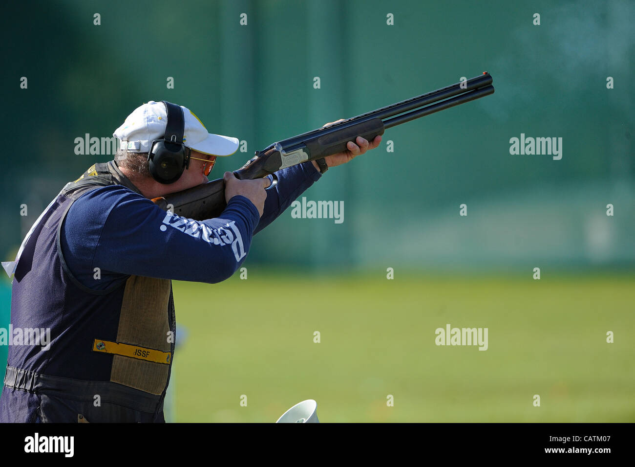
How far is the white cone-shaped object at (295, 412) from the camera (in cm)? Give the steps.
Endpoints: (275, 422), (319, 422)
Actual size ~ 18.3 cm
Size in the image = 319 - 275 = 44 px
Focal length ~ 1310 px
Depth = focal length * actual size / size in the image = 1310 * 18.3 / 44 = 544.8 cm
